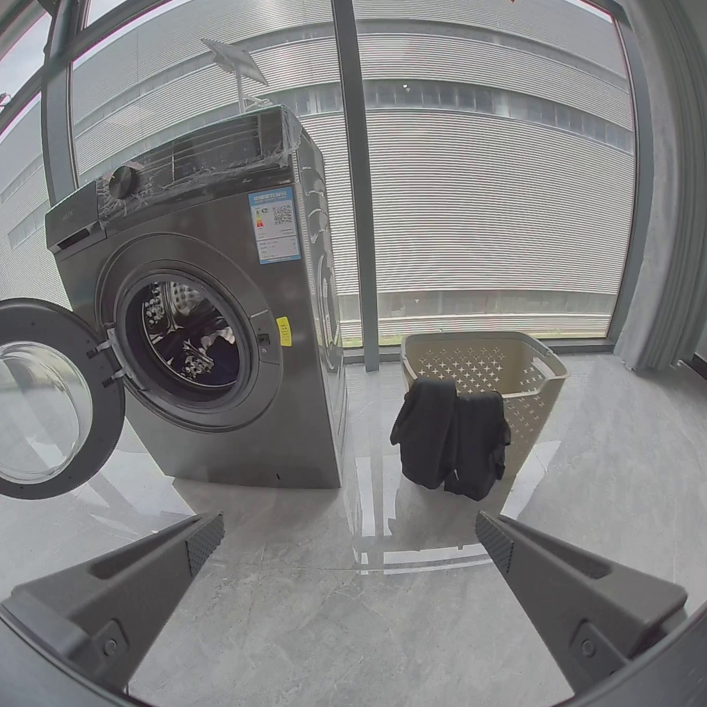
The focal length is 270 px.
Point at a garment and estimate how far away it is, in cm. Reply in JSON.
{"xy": [423, 429], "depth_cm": 51.3}
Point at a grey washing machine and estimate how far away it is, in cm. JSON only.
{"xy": [193, 256], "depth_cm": 40.6}
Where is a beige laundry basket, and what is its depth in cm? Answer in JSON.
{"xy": [507, 362], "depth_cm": 71.9}
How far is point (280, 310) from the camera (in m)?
0.444
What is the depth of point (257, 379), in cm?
53.5
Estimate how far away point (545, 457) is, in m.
0.709
